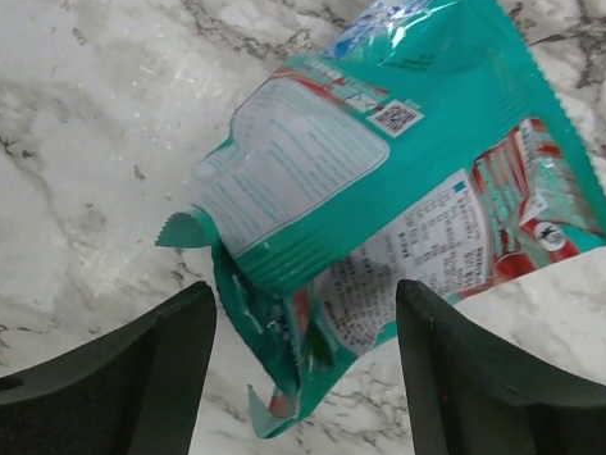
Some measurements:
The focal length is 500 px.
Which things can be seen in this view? The view shows teal-green printed packaging, parts of a dark gripper and a pale marbled surface.
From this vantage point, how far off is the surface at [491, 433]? 2.5 inches.
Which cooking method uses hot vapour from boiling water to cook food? Steaming
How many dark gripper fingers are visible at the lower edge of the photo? Two dark gripper fingers are visible.
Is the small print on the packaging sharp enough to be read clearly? No, the image is too soft for the small print to be read clearly.
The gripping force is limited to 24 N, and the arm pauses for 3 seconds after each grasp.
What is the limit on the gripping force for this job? The gripping force is limited to 24 N.
